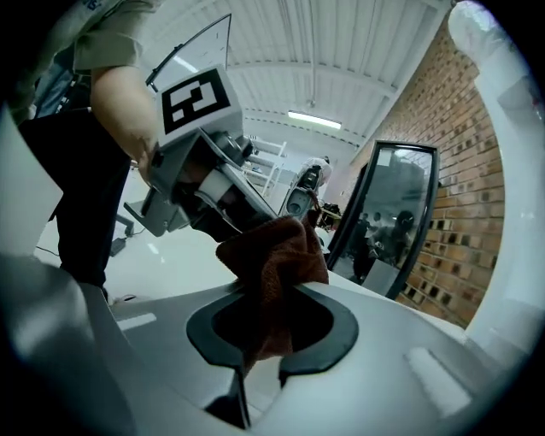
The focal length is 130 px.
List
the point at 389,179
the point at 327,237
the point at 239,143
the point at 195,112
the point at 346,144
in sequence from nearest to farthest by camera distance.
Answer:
1. the point at 195,112
2. the point at 239,143
3. the point at 389,179
4. the point at 327,237
5. the point at 346,144

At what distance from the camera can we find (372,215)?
0.560 m

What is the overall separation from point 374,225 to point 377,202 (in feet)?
0.394

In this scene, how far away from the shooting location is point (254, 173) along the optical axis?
10.398 feet

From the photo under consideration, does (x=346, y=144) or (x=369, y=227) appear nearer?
(x=369, y=227)

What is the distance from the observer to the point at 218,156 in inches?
3.42

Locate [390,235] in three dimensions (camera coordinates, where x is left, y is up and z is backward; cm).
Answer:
(-55.9, -8.7, -48.2)

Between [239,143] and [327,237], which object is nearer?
[239,143]

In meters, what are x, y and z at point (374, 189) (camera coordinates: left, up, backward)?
(-0.539, 0.148, -0.567)

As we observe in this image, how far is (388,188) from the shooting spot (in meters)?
0.519

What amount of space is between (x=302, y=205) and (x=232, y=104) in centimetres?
192.9

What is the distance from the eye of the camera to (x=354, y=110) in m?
1.978

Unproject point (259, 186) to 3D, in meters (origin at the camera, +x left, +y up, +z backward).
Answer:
(0.333, 0.783, -3.173)

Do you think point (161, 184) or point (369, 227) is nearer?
point (161, 184)

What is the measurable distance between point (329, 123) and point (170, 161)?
3219 mm

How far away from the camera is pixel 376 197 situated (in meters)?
0.556

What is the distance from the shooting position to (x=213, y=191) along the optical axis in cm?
9.9

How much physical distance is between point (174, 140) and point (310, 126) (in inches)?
164.42

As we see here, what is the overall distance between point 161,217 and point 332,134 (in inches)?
165.50

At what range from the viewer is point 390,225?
488 mm

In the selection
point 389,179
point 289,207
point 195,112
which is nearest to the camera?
point 195,112

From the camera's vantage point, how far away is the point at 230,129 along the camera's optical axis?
9.4cm

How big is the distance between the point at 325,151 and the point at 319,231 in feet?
10.220
